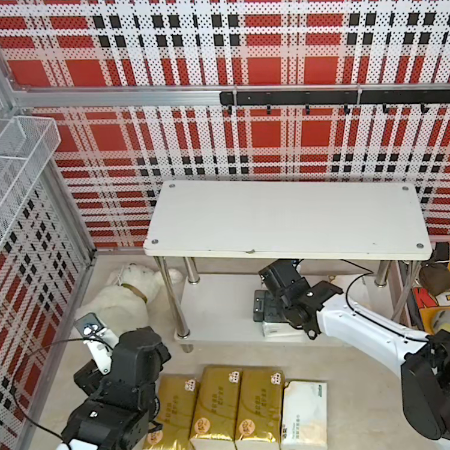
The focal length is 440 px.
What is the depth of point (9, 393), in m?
0.925
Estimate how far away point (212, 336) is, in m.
0.962
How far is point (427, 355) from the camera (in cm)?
61.0
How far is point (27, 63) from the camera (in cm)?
87.8
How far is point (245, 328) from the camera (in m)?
0.985
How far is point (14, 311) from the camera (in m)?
0.946
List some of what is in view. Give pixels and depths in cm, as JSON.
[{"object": "white two-tier shelf", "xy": [360, 252], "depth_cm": 75.1}, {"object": "brown plush toy in basket", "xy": [435, 276], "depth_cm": 104.7}, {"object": "white plush toy", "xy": [123, 306], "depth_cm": 99.4}]
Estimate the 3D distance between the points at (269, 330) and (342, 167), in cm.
45.3
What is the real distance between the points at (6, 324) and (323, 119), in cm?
81.2
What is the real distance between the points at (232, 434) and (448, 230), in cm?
83.0
